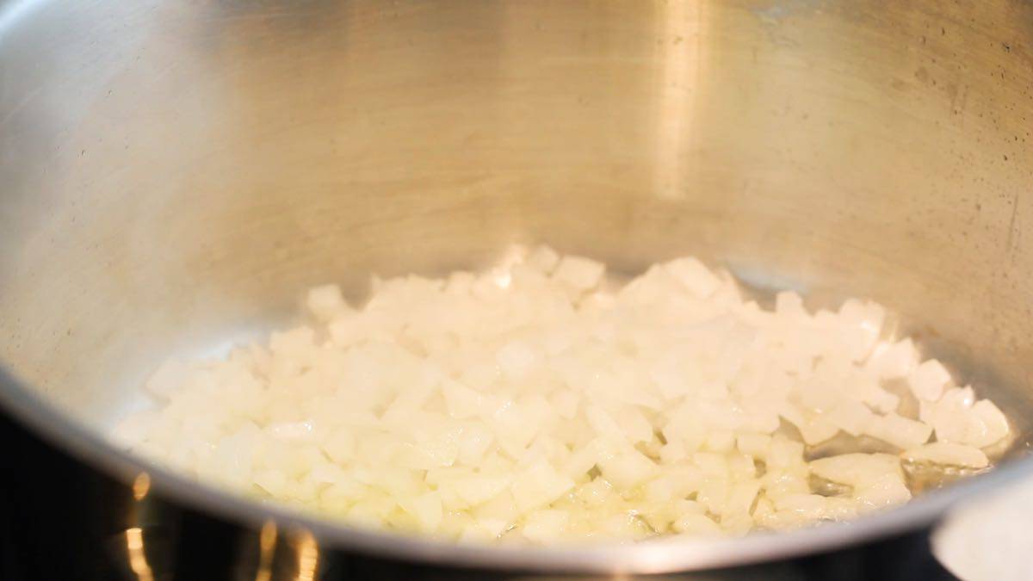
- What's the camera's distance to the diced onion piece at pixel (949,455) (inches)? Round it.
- Maybe 13 in.
